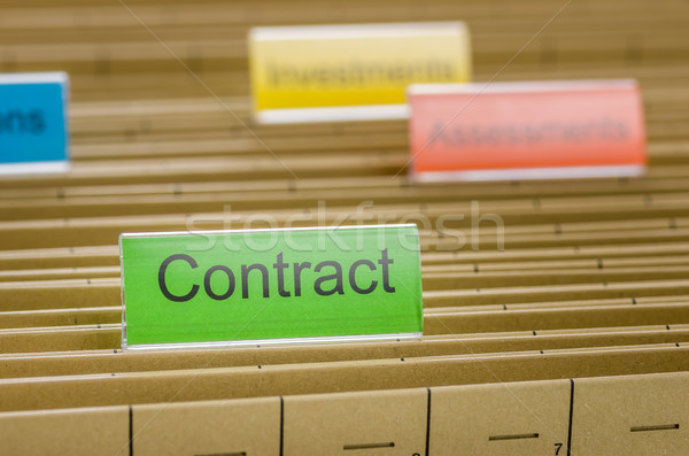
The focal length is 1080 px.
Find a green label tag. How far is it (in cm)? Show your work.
Location: (271, 285)
Edges: (122, 290), (420, 280)
Apparent size = sqrt((420 - 122)^2 + (290 - 280)^2) = 298 px
True size ≈ 5.6 cm
Distance = focal length * true size / apparent size = 1080 * 5.6 / 298 = 20.3 cm
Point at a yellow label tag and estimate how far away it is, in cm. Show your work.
Location: (350, 68)
Edges: (252, 79), (470, 52)
Apparent size = sqrt((470 - 252)^2 + (79 - 52)^2) = 220 px
True size ≈ 6.3 cm
Distance = focal length * true size / apparent size = 1080 * 6.3 / 220 = 30.9 cm
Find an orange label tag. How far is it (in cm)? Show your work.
Location: (527, 130)
Edges: (410, 132), (644, 128)
Apparent size = sqrt((644 - 410)^2 + (132 - 128)^2) = 234 px
True size ≈ 6.1 cm
Distance = focal length * true size / apparent size = 1080 * 6.1 / 234 = 28.2 cm
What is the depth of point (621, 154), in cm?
28.3
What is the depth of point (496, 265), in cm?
24.1
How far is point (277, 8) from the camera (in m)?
0.352
